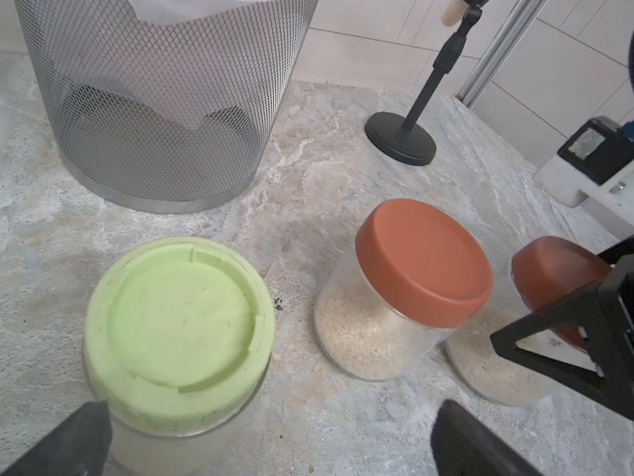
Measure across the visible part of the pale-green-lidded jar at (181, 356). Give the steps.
Actual size ≈ 6.8 cm
Opposite edges: (84, 350), (267, 363)
Size in the image = √((267 − 84)² + (363 − 350)²) = 183 px
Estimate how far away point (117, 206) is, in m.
0.30
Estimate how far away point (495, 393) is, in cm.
26.0
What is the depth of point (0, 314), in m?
0.22
